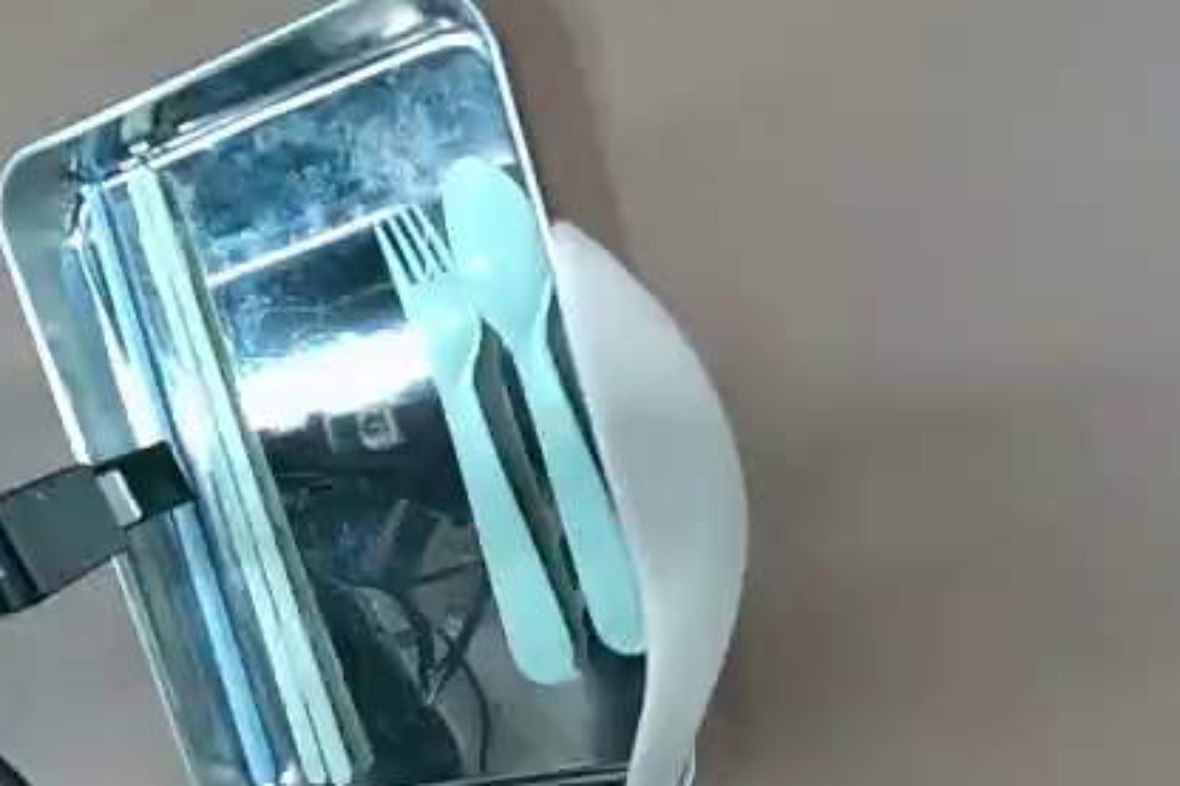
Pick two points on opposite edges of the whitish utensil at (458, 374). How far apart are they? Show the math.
True size ≈ 15.9 cm
Opposite edges: (404, 207), (558, 682)
Size in pixels = √((558 - 404)² + (682 - 207)²) = 499 px
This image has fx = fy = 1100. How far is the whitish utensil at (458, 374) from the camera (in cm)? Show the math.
Distance = focal length × true size / size in pixels = 1100 × 15.9 / 499 = 35.1 cm
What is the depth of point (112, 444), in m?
0.399
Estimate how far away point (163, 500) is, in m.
0.376
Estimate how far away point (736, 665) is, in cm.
34.6
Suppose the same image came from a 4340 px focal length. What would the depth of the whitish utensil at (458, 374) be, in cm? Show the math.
Distance = focal length × true size / size in pixels = 4340 × 15.9 / 499 = 138.3 cm
